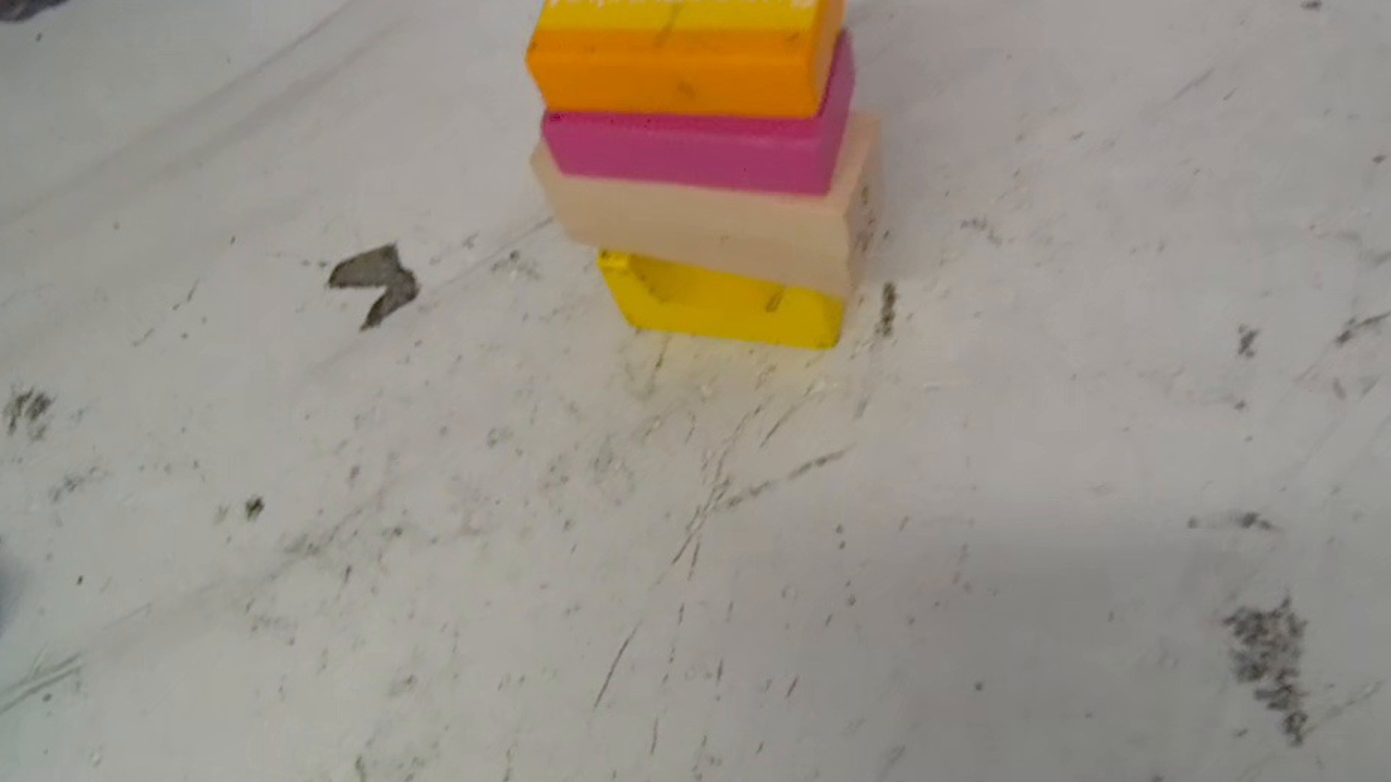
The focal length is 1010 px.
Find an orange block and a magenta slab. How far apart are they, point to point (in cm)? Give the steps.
Orange block: at (680, 29), depth ≈ 19.0 cm
Magenta slab: at (640, 147), depth ≈ 20.6 cm
Gap across the image ≈ 1.7 cm
Depth gap = 20.6 − 19.0 = 1.6 cm
Straight-line distance = √(gap across the image² + depth gap²) = √(1.7² + 1.6²) = 2.3 cm
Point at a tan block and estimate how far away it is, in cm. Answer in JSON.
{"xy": [719, 229], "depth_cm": 22.2}
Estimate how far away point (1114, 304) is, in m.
0.246
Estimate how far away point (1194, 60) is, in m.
0.266
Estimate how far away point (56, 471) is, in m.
0.308
